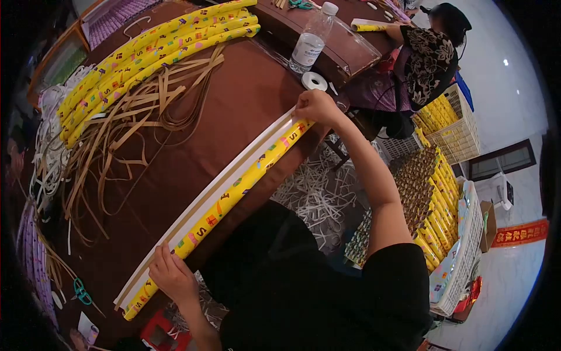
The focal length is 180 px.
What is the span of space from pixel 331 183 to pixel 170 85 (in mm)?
1138

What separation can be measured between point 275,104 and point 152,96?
12.41 inches

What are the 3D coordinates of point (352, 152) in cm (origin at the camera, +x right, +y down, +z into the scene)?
(14.3, -4.7, 33.2)

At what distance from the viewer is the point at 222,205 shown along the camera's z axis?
312 millimetres

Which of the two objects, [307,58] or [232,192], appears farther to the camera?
[307,58]

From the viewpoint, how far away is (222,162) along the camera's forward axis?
0.352 meters

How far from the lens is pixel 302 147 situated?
397mm

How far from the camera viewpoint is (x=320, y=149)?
1.239 meters

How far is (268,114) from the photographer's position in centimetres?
39.0

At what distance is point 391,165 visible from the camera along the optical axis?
0.892m

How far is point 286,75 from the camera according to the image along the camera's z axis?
0.420 m

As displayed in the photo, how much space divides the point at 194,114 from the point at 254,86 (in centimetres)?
15.6

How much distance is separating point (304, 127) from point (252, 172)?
0.150 metres

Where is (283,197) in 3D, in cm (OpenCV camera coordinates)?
(2.1, 13.7, 115.2)

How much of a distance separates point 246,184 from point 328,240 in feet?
3.426

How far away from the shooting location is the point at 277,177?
1.240ft

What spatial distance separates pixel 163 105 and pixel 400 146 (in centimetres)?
154.6

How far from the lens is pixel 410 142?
1.132m

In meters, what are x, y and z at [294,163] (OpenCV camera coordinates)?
(0.031, -0.027, 0.391)
